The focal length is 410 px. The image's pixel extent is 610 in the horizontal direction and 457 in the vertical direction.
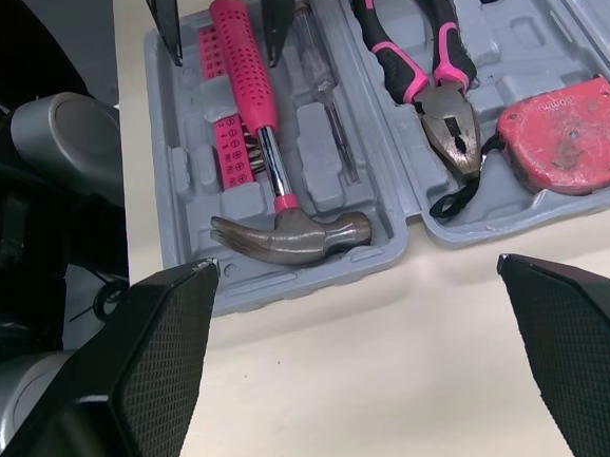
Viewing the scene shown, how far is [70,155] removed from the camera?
35.0 cm

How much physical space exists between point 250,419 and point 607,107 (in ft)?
0.74

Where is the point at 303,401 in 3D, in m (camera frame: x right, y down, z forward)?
(-0.001, 0.078, 0.186)

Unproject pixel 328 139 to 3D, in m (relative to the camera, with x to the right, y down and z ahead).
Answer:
(0.013, -0.047, 0.223)

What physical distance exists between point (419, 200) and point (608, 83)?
0.371ft

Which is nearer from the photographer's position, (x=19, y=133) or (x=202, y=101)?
(x=202, y=101)

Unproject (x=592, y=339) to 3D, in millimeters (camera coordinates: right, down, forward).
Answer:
(47, 18, 65)

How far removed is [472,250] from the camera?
0.20m

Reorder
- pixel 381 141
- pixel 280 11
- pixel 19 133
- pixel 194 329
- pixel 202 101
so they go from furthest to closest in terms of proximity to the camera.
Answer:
pixel 19 133
pixel 202 101
pixel 381 141
pixel 280 11
pixel 194 329

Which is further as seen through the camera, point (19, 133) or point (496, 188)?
point (19, 133)

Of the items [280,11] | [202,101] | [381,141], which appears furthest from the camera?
[202,101]

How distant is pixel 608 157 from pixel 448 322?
0.350 ft

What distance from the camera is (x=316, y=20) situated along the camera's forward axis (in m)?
0.26

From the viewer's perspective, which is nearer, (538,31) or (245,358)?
(245,358)

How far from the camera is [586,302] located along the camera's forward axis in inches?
2.63

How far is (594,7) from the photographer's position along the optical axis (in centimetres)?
21.6

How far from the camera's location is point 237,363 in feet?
0.65

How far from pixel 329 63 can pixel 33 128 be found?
0.847 feet

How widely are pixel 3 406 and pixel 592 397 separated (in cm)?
31.2

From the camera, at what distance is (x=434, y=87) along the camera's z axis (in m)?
0.23

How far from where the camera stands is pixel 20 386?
0.27 metres

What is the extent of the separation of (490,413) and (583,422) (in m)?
0.12

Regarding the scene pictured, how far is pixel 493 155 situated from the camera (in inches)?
8.22
